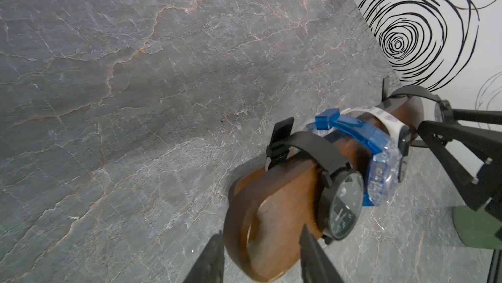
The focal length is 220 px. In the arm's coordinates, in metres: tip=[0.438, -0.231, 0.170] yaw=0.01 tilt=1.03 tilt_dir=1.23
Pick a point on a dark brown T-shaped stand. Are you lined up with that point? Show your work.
Dark brown T-shaped stand: at (273, 199)
Going straight down, the gripper lands at: (248, 242)
Gap right in the picture ~ 0.012 m
Gap up in the picture ~ 0.018 m
Picture right, in the arm's axes = (cos(yaw), sin(yaw)) = (cos(0.01), sin(0.01)) = (1.000, 0.010)
Picture up, in the arm's axes = (-sin(yaw), cos(yaw)) = (-0.010, 1.000)
Move = gap right * picture right + gap up * picture up = 0.012 * (1.000, 0.010) + 0.018 * (-0.010, 1.000) = (0.012, 0.018) m
Goal = tip + move = (0.438, -0.231) + (0.012, 0.018) = (0.450, -0.213) m
Distance to move = sqrt(0.012**2 + 0.018**2) = 0.022 m
Lined up (within 0.02 m)? 0.022 >= 0.02, so no
